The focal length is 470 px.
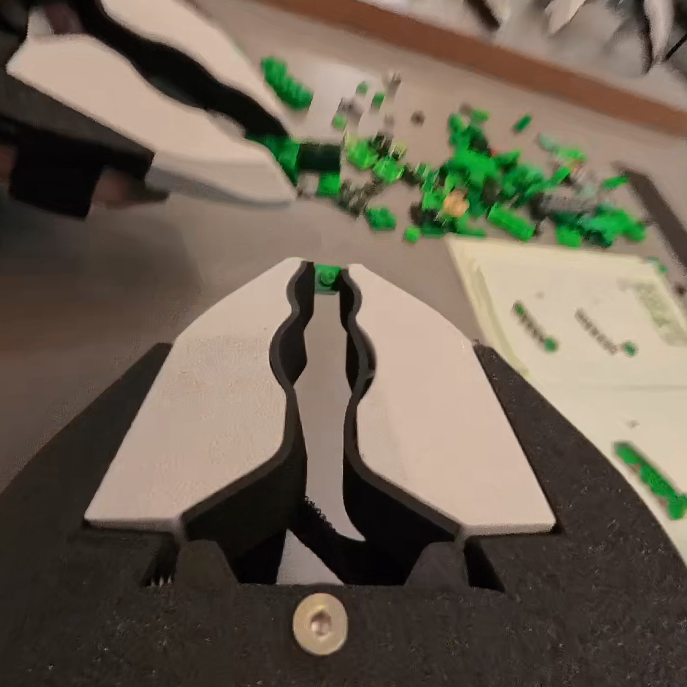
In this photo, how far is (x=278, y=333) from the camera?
9.7cm

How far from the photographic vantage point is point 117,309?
0.191 meters

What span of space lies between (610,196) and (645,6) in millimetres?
302

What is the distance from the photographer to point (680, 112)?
1.707 feet

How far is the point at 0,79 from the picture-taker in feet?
0.357

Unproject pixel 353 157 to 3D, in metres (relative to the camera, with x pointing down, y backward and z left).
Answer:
(-0.123, -0.294, -0.006)

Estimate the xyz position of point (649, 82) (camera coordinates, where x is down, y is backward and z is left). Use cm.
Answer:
(-30.3, -52.5, -35.0)

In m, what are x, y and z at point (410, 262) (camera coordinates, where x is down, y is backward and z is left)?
(-0.049, -0.269, -0.038)

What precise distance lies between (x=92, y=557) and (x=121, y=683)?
0.058 ft

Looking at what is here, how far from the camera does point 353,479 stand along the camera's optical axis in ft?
0.241

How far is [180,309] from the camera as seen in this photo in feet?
0.663

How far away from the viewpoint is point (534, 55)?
0.443 meters

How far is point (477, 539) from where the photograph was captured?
65 millimetres

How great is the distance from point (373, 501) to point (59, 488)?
0.046 m

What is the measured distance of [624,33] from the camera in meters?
0.549
